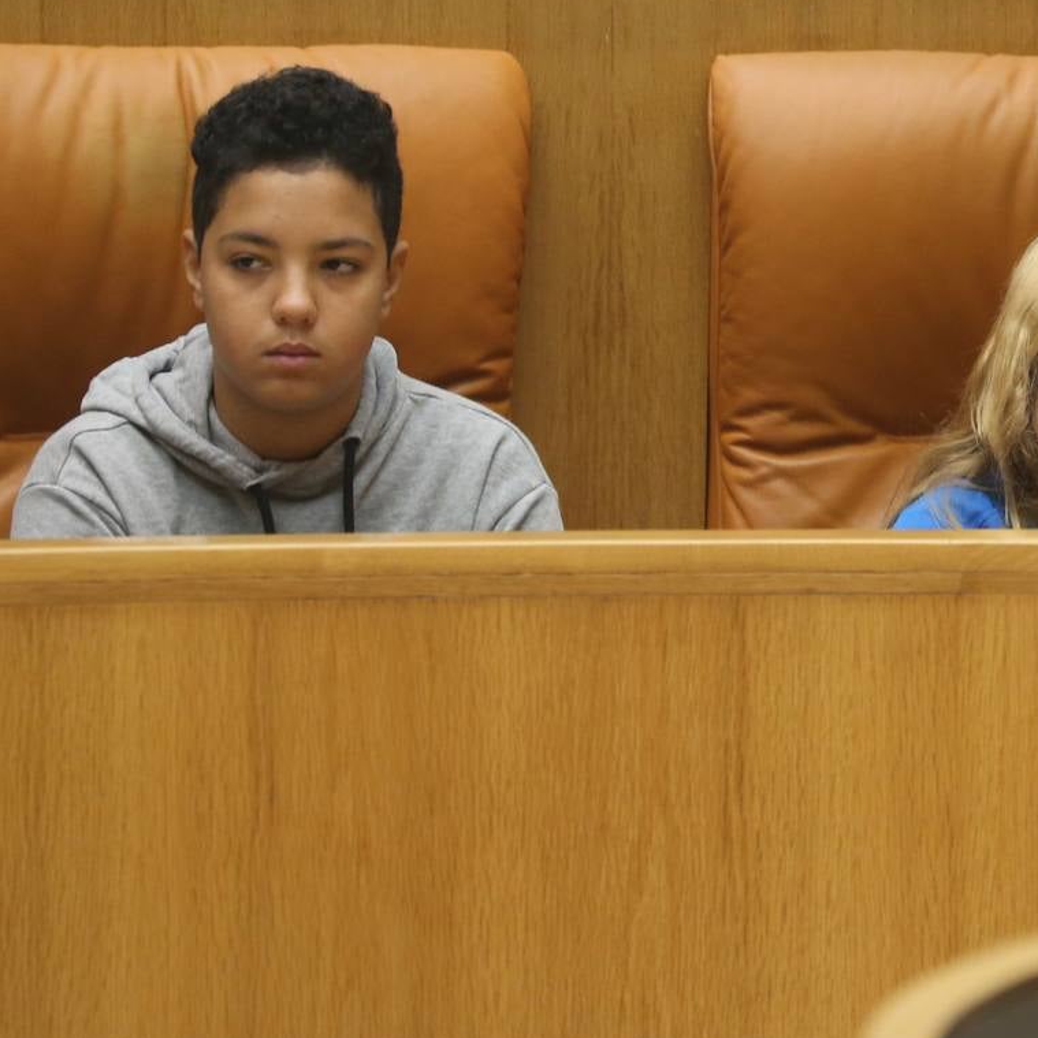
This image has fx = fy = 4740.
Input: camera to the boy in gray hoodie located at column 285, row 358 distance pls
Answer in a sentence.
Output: It's roughly 3.04 m from the lens.
